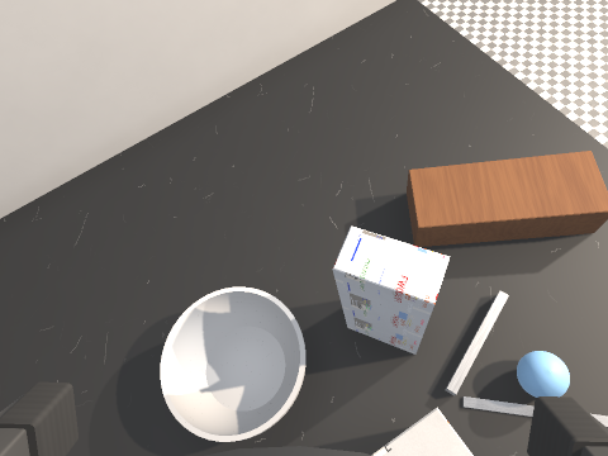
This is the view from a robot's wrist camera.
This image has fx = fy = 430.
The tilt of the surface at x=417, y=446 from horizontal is 0 degrees.
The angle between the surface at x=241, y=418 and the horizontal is 50 degrees.
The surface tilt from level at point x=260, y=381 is 0 degrees.
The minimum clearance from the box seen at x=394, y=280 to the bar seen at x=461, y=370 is 3.7 cm.
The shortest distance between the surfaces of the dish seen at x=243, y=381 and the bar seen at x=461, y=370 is 12.7 cm.
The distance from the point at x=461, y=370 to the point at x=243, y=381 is 20.6 cm.
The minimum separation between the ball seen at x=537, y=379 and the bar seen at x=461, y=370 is 3.1 cm.
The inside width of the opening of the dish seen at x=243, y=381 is 12.7 cm.
